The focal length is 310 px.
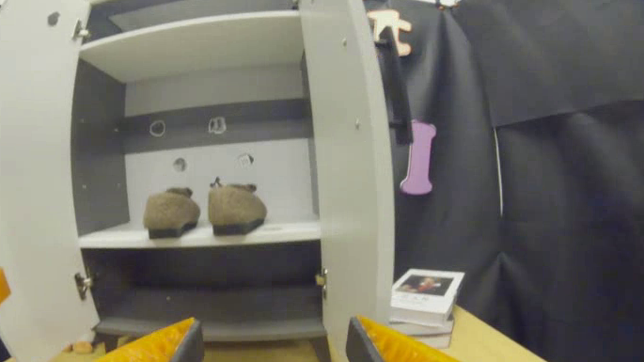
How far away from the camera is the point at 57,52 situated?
1.153 feet

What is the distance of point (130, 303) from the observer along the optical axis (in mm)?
513

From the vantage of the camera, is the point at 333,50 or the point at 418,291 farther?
the point at 418,291

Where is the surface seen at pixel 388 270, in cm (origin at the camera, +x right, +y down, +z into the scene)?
(6.1, 8.7, 25.0)

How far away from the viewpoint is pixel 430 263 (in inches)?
44.29

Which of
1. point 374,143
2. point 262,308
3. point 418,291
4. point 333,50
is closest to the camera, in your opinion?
point 374,143

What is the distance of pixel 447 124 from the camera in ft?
3.711

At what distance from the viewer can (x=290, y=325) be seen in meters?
0.475

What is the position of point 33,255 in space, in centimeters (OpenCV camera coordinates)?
(-43.6, 12.0, 28.5)

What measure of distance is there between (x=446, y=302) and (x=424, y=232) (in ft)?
1.749

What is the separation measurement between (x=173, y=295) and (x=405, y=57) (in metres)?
1.275

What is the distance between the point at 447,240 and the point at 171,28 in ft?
3.944

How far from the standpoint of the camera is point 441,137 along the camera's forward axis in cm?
113.0

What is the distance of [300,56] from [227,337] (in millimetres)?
737

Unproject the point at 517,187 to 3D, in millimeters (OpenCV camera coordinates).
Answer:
(786, 9, 1016)

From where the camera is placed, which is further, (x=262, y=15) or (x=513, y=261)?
(x=513, y=261)

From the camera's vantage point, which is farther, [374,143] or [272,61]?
[272,61]

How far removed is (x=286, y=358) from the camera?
51.1cm

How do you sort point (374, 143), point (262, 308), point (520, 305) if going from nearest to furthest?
point (374, 143) < point (262, 308) < point (520, 305)

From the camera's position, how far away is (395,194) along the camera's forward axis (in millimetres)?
1118

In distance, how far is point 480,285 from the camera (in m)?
1.124

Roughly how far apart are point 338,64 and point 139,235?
0.463 m

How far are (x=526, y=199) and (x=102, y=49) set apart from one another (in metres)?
1.415
